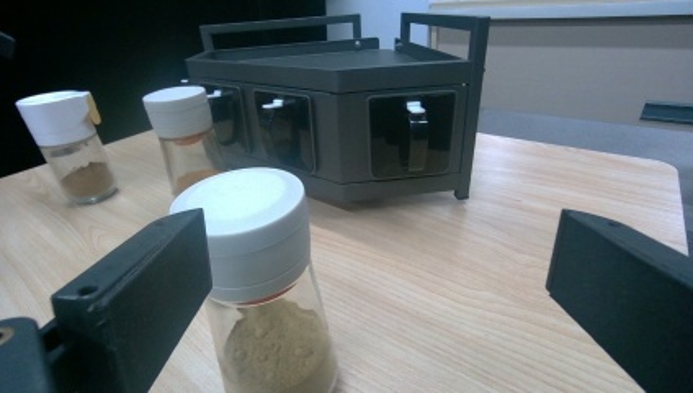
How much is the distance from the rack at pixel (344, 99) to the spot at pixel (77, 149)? about 34.8 centimetres
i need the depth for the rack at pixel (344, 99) about 32.5 centimetres
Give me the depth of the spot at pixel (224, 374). about 17.9 centimetres
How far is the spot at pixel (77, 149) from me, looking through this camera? about 43.5 centimetres
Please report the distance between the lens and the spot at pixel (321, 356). about 19.1 centimetres
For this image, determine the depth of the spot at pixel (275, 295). about 15.5 centimetres
